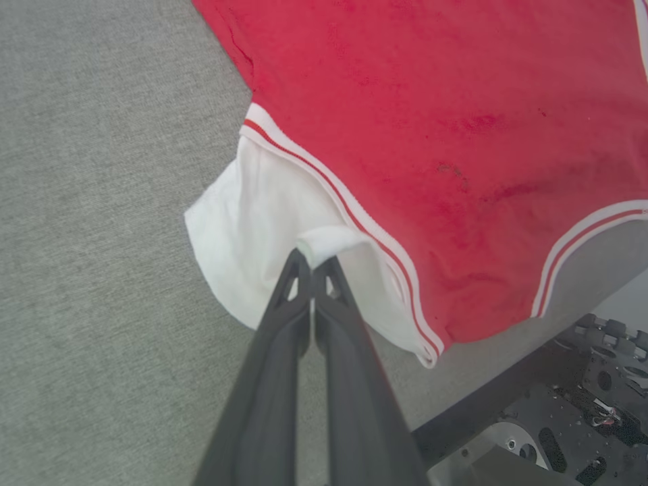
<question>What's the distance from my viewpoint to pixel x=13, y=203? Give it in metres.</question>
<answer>It's about 0.145 metres away.</answer>
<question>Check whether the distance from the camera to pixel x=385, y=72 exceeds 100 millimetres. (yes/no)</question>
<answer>Yes.</answer>
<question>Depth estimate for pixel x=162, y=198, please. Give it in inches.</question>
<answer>I'd say 6.2 inches.</answer>
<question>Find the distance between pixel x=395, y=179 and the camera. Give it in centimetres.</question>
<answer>That's 18.2 centimetres.</answer>
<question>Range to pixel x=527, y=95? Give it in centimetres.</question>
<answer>Around 21.0 centimetres.</answer>
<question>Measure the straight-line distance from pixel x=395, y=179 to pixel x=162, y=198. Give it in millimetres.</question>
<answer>Approximately 121 millimetres.</answer>
